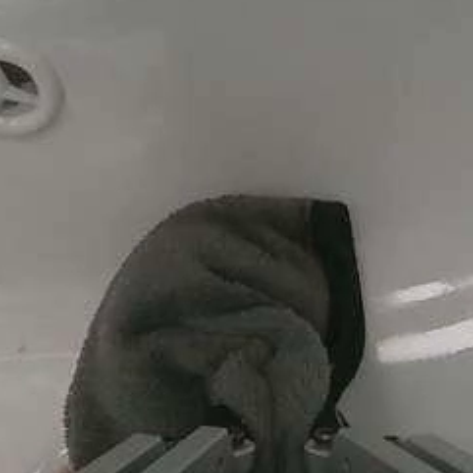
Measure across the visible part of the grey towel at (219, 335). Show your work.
Real span ~ 7.4 cm
Edge pixels: (91, 326), (363, 347)
Span in the image = sqrt((363 - 91)**2 + (347 - 326)**2) = 273 px
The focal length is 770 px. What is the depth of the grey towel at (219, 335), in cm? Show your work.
Depth = focal length * real span / span in the image = 770 * 7.4 / 273 = 20.9 cm
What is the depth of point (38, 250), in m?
0.221
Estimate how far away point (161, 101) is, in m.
0.188
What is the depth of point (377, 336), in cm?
21.6
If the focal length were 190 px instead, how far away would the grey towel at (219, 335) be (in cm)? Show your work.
Depth = focal length * real span / span in the image = 190 * 7.4 / 273 = 5.2 cm
